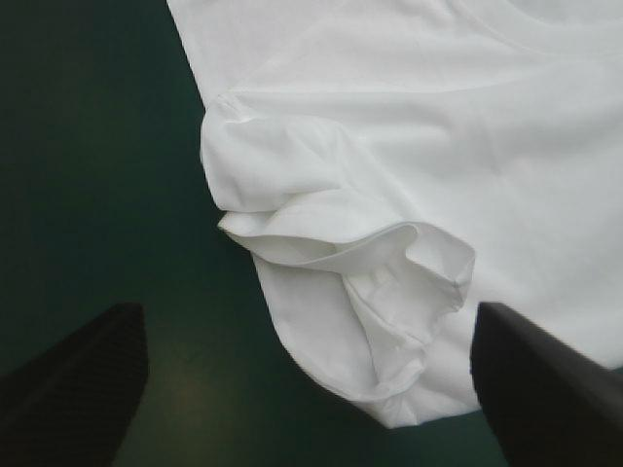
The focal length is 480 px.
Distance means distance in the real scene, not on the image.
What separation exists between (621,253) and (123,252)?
1.002ft

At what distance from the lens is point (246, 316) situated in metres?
0.304

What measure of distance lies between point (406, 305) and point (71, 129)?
0.254 m

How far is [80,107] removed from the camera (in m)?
0.338

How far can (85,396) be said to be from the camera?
0.091m

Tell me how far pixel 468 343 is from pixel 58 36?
34.5cm

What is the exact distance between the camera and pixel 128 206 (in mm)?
324

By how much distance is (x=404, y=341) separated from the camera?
0.890 feet

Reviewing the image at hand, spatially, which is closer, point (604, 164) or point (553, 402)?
point (553, 402)

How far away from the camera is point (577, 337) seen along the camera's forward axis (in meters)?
0.277

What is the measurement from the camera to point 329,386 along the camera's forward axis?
273 millimetres

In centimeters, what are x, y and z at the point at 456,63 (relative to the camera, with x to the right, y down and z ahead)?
(9.5, -9.3, 30.9)

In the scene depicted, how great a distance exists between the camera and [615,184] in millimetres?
287

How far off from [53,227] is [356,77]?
22.7 cm

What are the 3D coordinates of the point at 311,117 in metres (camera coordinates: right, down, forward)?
(0.002, -0.061, 0.315)

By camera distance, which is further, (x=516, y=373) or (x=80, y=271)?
(x=80, y=271)

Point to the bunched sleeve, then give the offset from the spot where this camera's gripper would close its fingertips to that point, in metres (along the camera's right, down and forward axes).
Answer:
[360,253], offset (0.028, -0.007, 0.149)
